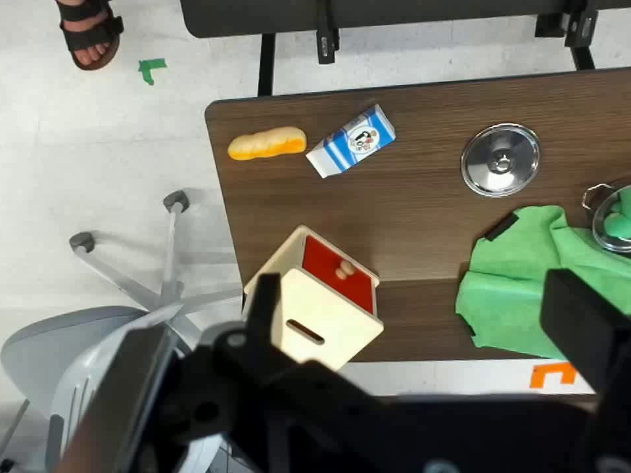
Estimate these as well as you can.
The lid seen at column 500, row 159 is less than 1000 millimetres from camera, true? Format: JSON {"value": true}
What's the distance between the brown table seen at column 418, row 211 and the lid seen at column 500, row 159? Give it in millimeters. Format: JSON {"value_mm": 123}
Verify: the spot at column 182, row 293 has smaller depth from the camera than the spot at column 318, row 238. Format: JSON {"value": false}
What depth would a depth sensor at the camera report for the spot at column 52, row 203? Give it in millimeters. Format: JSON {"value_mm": 1570}
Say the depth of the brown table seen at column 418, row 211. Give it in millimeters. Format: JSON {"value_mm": 649}
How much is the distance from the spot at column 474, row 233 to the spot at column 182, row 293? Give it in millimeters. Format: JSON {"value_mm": 1261}
